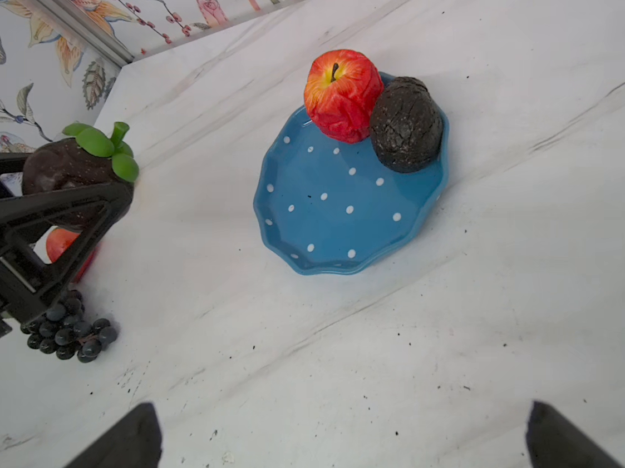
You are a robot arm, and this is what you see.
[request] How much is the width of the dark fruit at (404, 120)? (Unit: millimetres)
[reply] The width of the dark fruit at (404, 120) is 56 millimetres.
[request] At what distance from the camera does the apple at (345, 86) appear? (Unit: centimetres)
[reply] The apple at (345, 86) lies at roughly 30.9 centimetres from the camera.
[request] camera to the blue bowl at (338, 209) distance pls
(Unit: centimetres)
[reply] Seen from the camera, the blue bowl at (338, 209) lies at a depth of 34.2 centimetres.
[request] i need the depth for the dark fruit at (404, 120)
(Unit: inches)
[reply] The z-distance from the camera to the dark fruit at (404, 120) is 10.9 inches.
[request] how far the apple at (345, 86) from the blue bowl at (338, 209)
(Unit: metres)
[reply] The distance from the apple at (345, 86) to the blue bowl at (338, 209) is 0.099 metres.
